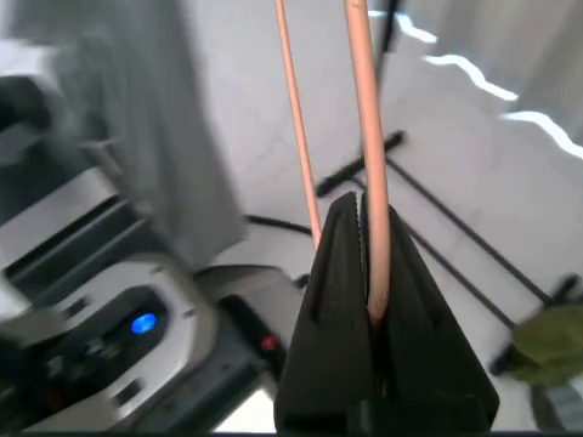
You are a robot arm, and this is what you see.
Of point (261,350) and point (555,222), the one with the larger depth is point (555,222).
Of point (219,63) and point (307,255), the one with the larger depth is point (219,63).
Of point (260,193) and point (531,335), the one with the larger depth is point (260,193).
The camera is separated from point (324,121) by 1431 millimetres.
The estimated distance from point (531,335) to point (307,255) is 631 millimetres.
